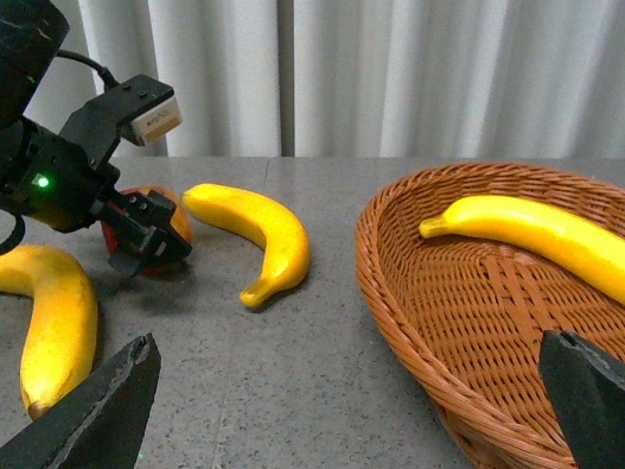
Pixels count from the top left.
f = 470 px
Give the depth of the point at x=547, y=93 relative to the camera. Give it in millimetres. -> 658 millimeters
Depth estimate for the point at x=187, y=175, please. Give it in millimetres. -> 586 millimeters
How big is the depth gap between the point at x=166, y=226 and the point at x=592, y=369 (millimetres)? -> 249 millimeters
Depth-wise, the point at x=616, y=266 or the point at x=238, y=210: which comes first? -> the point at x=616, y=266
What is the distance between the camera and the point at x=69, y=419 (millimetres)? -> 71 millimeters
